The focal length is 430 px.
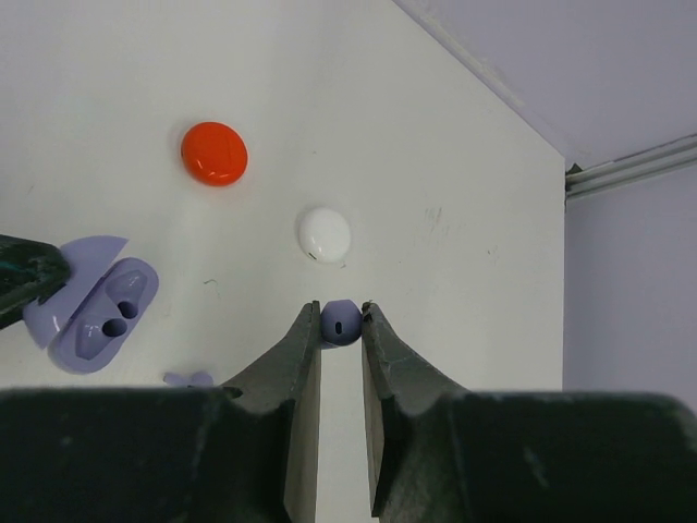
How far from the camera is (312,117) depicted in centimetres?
39.4

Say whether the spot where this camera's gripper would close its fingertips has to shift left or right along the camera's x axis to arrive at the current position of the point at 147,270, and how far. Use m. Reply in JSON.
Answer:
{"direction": "left", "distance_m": 0.080}

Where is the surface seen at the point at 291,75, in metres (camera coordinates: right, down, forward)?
(-0.052, -0.171, 0.388)

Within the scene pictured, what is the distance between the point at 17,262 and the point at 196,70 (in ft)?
0.835

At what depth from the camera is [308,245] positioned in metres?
0.356

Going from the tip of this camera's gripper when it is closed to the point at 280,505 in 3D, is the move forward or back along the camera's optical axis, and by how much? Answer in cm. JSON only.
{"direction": "back", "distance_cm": 8.6}

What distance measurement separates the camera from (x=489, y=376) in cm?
48.6

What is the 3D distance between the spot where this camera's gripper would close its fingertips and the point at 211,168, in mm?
206

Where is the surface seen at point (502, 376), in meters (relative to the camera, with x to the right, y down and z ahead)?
(0.183, 0.134, 0.502)

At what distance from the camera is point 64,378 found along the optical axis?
0.249m

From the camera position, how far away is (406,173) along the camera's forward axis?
0.460 m

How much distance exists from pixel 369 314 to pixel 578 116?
63.1cm

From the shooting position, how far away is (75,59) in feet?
0.923

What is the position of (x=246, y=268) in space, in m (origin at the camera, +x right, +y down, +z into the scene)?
(-0.079, 0.004, 0.331)

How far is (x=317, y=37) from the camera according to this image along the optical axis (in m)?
0.415

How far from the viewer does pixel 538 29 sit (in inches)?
19.75

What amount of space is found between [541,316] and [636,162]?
308 mm

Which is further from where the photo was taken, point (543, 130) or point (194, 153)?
point (543, 130)

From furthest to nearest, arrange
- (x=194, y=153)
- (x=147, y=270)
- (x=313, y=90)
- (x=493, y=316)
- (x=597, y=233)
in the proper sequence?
1. (x=597, y=233)
2. (x=493, y=316)
3. (x=313, y=90)
4. (x=194, y=153)
5. (x=147, y=270)

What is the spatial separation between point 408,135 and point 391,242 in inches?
5.16

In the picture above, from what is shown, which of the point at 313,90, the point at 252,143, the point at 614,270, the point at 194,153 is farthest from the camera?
the point at 614,270

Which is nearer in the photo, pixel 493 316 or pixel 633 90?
pixel 493 316

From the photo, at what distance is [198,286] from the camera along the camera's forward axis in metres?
0.306

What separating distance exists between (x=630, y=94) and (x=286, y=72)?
46.9 centimetres

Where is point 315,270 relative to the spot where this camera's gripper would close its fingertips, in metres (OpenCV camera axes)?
(-0.027, -0.010, 0.218)

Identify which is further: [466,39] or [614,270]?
[614,270]

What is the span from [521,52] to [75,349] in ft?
1.908
